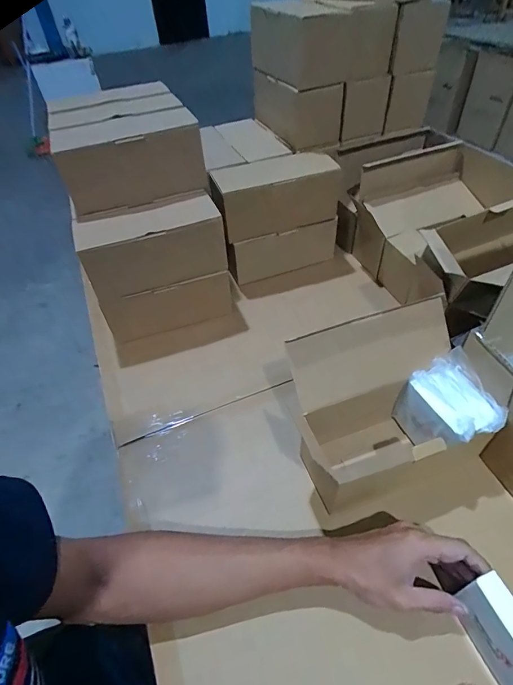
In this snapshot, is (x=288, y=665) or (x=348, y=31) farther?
(x=348, y=31)

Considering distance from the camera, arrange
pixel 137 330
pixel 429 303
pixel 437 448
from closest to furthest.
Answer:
pixel 437 448, pixel 429 303, pixel 137 330

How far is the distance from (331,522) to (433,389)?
0.204 meters

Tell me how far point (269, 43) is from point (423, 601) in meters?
0.928

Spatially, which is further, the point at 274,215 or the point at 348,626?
the point at 274,215

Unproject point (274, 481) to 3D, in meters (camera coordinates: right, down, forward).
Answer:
(0.024, 0.184, 0.503)

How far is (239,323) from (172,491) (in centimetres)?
32.5

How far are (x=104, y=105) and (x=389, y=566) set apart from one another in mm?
778

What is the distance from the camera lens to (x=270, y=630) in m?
0.390

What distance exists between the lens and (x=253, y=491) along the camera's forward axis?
1.643 ft

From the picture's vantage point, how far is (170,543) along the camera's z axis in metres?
0.388

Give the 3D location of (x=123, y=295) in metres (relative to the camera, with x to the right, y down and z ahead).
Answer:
(-0.211, -0.074, 0.604)

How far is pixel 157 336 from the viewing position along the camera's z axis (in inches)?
26.88

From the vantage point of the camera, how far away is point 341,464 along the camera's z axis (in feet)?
1.638

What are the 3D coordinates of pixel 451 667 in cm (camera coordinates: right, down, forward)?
(18.7, 31.1, 36.5)

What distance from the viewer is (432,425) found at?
465 millimetres

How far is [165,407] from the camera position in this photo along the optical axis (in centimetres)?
57.4

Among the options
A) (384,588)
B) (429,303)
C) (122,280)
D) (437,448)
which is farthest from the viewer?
(122,280)

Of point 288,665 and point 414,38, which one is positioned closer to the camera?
point 288,665

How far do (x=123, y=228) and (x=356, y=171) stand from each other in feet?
1.457

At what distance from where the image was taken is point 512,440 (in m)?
0.442

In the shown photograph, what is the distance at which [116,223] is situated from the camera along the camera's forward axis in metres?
0.555

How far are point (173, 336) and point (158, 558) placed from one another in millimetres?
393
